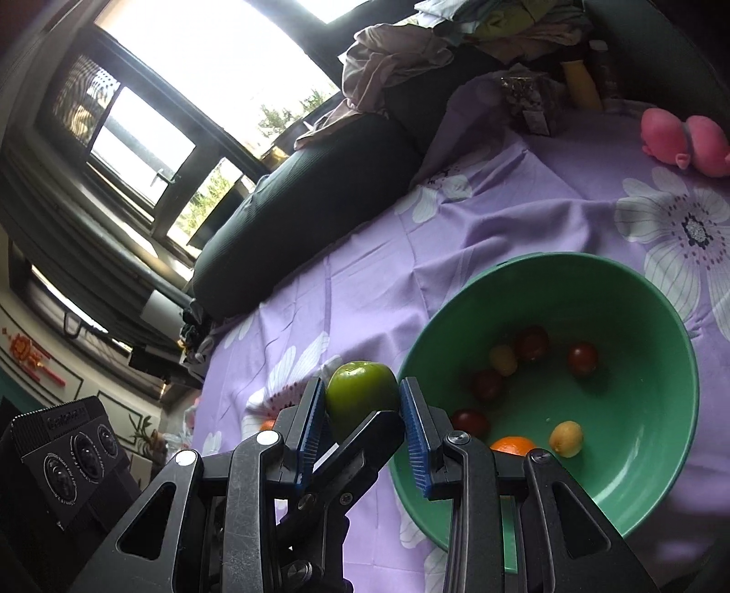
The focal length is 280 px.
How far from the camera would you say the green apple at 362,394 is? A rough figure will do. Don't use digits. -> four inches
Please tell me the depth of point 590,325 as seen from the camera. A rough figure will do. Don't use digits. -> seven inches
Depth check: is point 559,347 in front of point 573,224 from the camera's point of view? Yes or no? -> yes
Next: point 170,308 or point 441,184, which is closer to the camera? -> point 441,184
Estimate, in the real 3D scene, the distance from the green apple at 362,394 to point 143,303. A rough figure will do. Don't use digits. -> sixty-two inches
